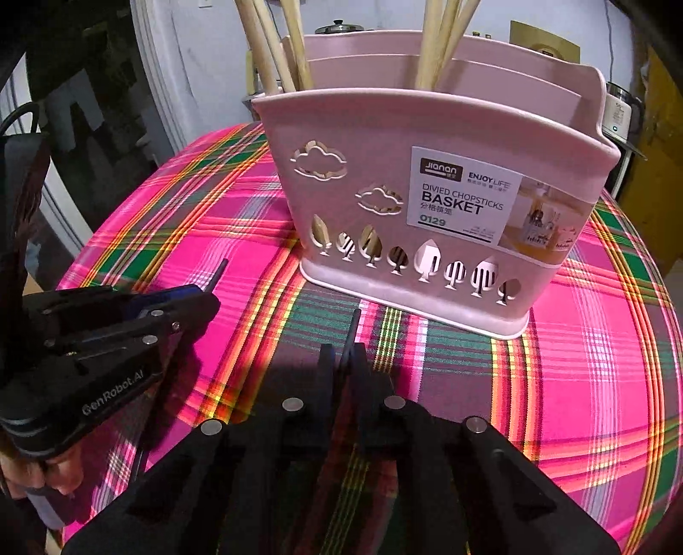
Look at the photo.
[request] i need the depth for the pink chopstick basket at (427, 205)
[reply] The depth is 9.1 cm.
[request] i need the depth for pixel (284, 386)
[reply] The depth is 12.1 cm.
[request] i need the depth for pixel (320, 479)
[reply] The depth is 9.2 cm.
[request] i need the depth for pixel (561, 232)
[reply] The depth is 6.8 cm.
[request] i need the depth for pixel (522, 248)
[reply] The depth is 8.3 cm.
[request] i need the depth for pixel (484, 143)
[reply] The depth is 6.2 cm.
